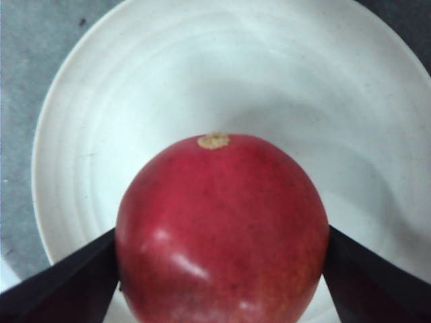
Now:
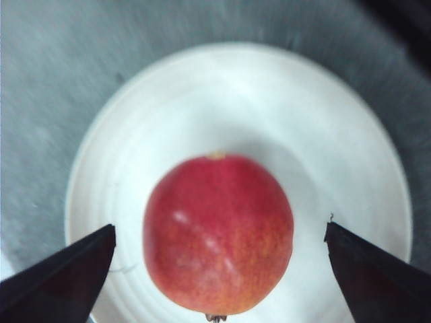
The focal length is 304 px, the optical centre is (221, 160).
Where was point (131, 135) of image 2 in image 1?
[101, 95]
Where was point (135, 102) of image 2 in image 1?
[98, 52]
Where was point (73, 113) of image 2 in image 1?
[32, 69]
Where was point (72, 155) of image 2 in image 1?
[37, 122]
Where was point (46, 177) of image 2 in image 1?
[13, 149]
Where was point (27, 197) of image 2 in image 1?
out of view
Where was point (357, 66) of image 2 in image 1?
out of view
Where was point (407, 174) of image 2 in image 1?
out of view
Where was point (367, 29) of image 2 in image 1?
out of view
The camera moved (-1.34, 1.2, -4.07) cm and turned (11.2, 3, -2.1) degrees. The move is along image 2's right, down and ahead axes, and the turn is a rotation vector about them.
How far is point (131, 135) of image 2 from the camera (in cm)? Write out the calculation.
Match in image 1: (101, 95)
Lens distortion: small
Without the rotation = (101, 95) rotated by (-11.2, -3, 2.1) degrees = (87, 150)
Shift in x = 87 - 131 = -44 px
Pixels from centre = 87 - 221 = -134 px
Depth = (focal length · move right - pixels from centre · move ahead) / shift = (304 · (-1.34) - (-134) · (-4.07)) / (-44) = (-407.36 - 545.38) / (-44) = -952.74 / (-44) = 21.7 cm
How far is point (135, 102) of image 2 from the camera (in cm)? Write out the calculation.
Match in image 1: (98, 52)
Lens distortion: small
Without the rotation = (98, 52) rotated by (-11.2, -3, 2.1) degrees = (89, 109)
Shift in x = 89 - 135 = -46 px
Pixels from centre = 89 - 221 = -132 px
Depth = (focal length · move right - pixels from centre · move ahead) / shift = (304 · (-1.34) - (-132) · (-4.07)) / (-46) = (-407.36 - 537.24) / (-46) = -944.6 / (-46) = 20.5 cm
